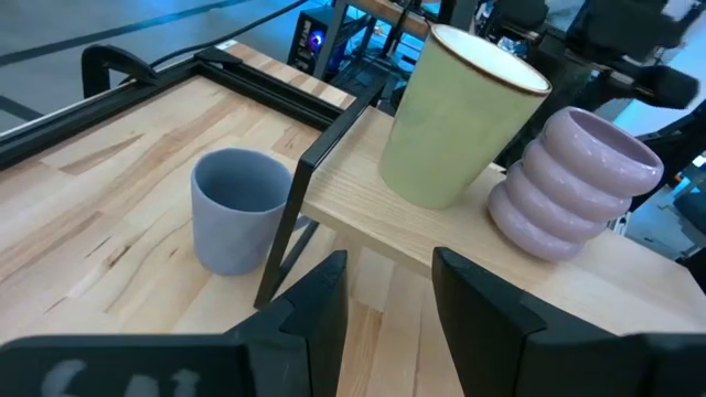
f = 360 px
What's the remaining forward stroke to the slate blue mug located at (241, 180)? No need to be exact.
24cm.
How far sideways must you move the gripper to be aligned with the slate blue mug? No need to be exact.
13cm to the left.
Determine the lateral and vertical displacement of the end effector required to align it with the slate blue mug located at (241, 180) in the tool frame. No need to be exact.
13cm to the left; 5cm down.
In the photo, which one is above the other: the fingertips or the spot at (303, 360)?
The fingertips.
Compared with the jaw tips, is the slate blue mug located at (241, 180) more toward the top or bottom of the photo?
Top.
